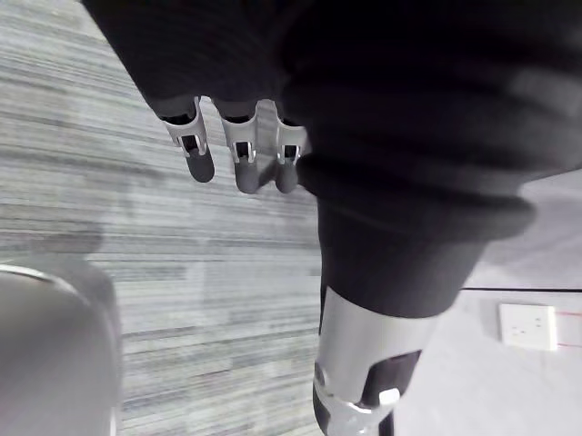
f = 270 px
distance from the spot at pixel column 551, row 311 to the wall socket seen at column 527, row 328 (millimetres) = 59
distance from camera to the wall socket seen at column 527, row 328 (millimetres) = 567
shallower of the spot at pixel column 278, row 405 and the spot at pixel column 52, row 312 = spot at pixel column 52, row 312
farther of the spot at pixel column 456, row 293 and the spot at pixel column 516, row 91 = spot at pixel column 456, row 293
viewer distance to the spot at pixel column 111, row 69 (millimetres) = 546
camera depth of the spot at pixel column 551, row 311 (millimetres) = 535
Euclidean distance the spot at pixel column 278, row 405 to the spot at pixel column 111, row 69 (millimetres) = 829
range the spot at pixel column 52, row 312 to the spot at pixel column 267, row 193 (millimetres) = 594
